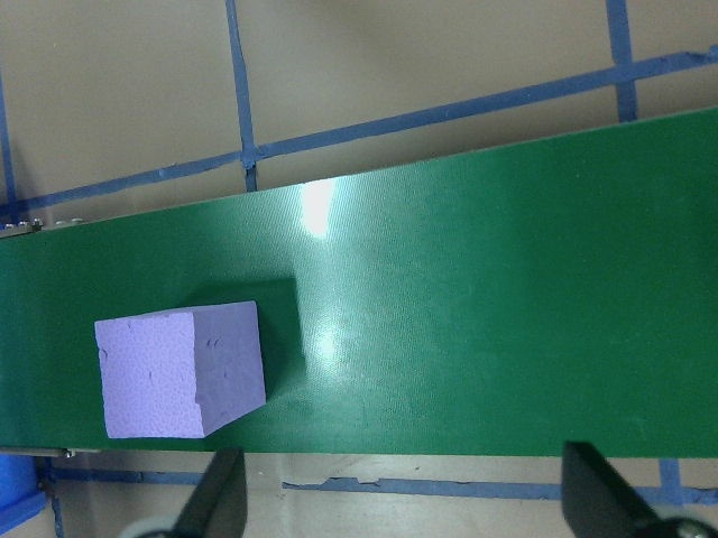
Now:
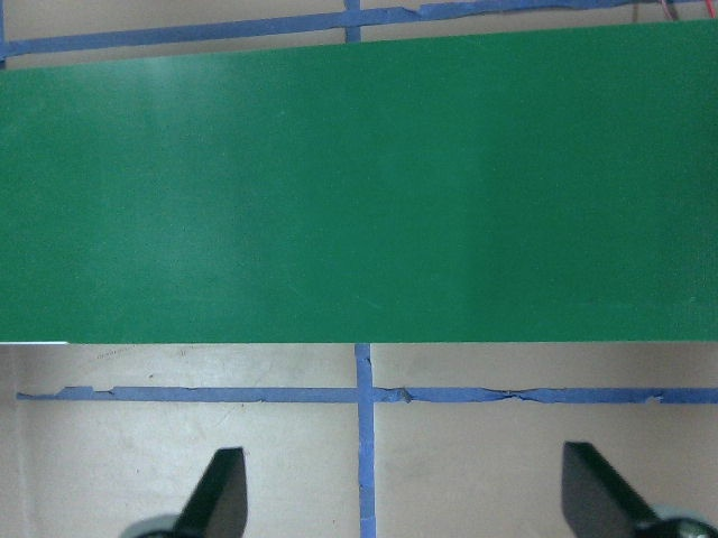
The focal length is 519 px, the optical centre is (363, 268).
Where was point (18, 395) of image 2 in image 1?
[284, 484]
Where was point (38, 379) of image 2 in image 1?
[303, 469]
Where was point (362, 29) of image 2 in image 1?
[637, 84]
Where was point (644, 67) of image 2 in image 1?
out of view
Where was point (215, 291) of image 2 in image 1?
[524, 399]
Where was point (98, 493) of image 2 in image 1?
out of view
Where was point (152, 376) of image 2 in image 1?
[418, 468]
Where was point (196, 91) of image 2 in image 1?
[489, 186]
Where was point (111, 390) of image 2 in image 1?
[376, 482]
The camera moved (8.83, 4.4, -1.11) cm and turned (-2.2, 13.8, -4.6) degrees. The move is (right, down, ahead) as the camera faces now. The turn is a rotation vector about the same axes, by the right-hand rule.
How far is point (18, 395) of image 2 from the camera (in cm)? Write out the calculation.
Same point in image 1: (284, 484)
Lens distortion: small
Corrected for the turn = (284, 484) rotated by (2.2, -13.8, 4.6) degrees = (133, 463)
Disparity in x = 133 - 18 = 115 px
Pixels from centre = 133 - 363 = -230 px
Depth = (focal length × move right - pixels from centre × move ahead) / disparity = (519 × 8.83 - (-230) × (-1.11)) / 115 = (4582.77 - 255.3) / 115 = 4327.47 / 115 = 37.6 cm
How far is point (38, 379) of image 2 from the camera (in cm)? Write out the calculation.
Same point in image 1: (303, 469)
Lens distortion: small
Corrected for the turn = (303, 469) rotated by (2.2, -13.8, 4.6) degrees = (156, 447)
Disparity in x = 156 - 38 = 118 px
Pixels from centre = 156 - 363 = -207 px
Depth = (focal length × move right - pixels from centre × move ahead) / disparity = (519 × 8.83 - (-207) × (-1.11)) / 118 = (4582.77 - 229.77) / 118 = 4353 / 118 = 36.9 cm
